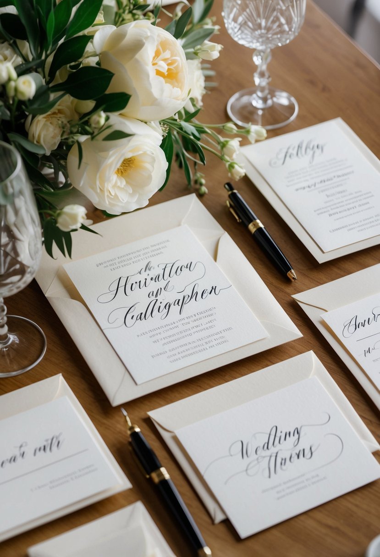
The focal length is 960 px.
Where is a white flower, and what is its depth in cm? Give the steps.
Location: (119, 166)
Edges: (78, 188), (161, 139)
Size in the image = √((161 - 78)² + (188 - 139)²) = 96 px
Physical size ≈ 8.1 cm
Depth = focal length × physical size / size in the image = 960 × 8.1 / 96 = 81.0 cm
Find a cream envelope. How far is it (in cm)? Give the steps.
Location: (136, 232)
Edges: (49, 301), (263, 285)
Size in the image = √((263 - 49)² + (301 - 285)²) = 215 px
Physical size ≈ 19.6 cm
Depth = focal length × physical size / size in the image = 960 × 19.6 / 215 = 87.5 cm
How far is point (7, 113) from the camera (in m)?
0.770
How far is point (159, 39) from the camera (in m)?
0.807
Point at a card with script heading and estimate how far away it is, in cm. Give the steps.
Location: (164, 304)
Edges: (64, 265), (263, 337)
Size in the image = √((263 - 64)² + (337 - 265)²) = 212 px
Physical size ≈ 19.1 cm
Depth = focal length × physical size / size in the image = 960 × 19.1 / 212 = 86.5 cm
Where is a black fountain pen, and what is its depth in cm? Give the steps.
Location: (258, 232)
Edges: (224, 183), (294, 280)
Size in the image = √((294 - 224)² + (280 - 183)²) = 120 px
Physical size ≈ 11.4 cm
Depth = focal length × physical size / size in the image = 960 × 11.4 / 120 = 91.2 cm
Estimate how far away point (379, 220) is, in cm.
94.0
